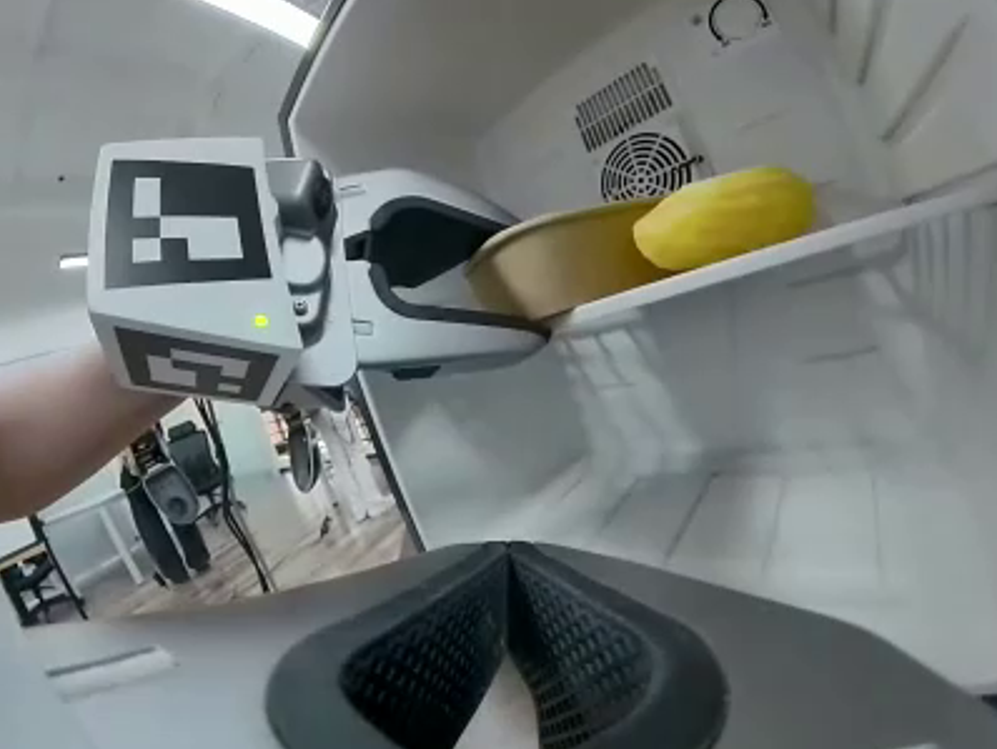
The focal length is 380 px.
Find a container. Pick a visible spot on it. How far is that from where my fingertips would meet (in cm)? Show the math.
Where the fingertips would meet: at (486, 523), depth ≈ 10.7 cm
Container: at (562, 259), depth ≈ 18.7 cm
Ahead = object depth - fingertip depth = 18.7 - 10.7 = 8.0 cm
Right of the fingertips ≈ 3.3 cm
Down from the fingertips ≈ -9.7 cm
Distance = √(ahead² + right² + down²) = √(8.0² + 3.3² + (-9.7)²) = 13.0 cm
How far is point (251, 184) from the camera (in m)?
0.119
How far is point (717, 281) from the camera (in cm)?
14.0
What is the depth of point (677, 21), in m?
0.246
